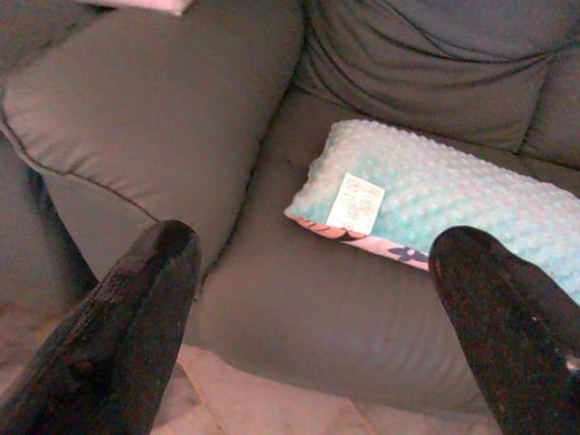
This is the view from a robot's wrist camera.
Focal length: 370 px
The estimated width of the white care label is 0.048 m.
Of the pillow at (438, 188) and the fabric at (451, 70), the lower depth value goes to the pillow.
